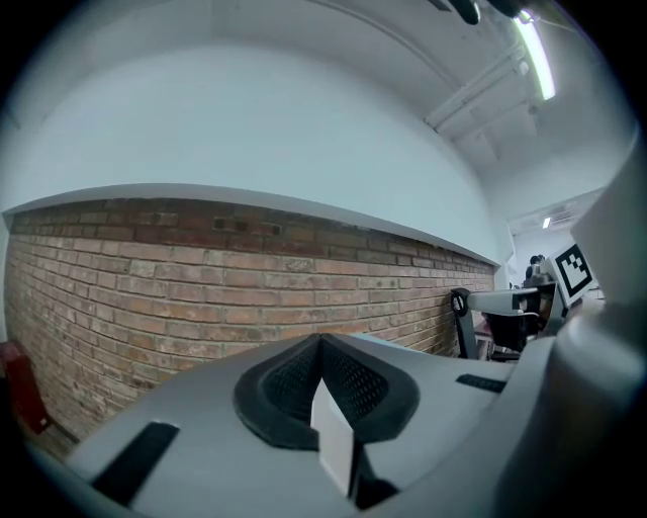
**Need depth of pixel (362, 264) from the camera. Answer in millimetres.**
625 millimeters.

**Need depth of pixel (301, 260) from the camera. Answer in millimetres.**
533 millimeters.

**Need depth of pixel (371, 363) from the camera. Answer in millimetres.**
66 millimeters.

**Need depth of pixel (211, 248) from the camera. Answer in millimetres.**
429 millimeters.

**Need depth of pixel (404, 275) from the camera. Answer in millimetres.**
714 millimeters.

